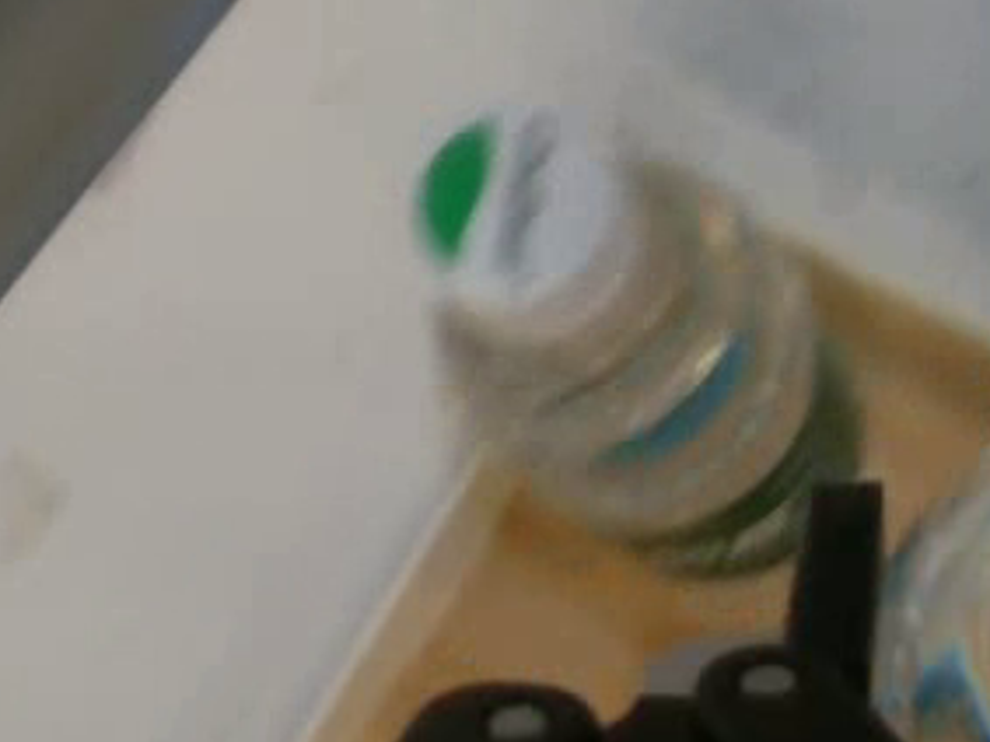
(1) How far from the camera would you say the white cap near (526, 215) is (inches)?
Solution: approx. 11 in
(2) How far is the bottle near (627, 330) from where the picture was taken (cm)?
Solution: approx. 30 cm
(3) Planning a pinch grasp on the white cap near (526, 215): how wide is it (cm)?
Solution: approx. 3 cm
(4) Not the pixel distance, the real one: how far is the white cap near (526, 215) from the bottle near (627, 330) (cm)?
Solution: approx. 3 cm
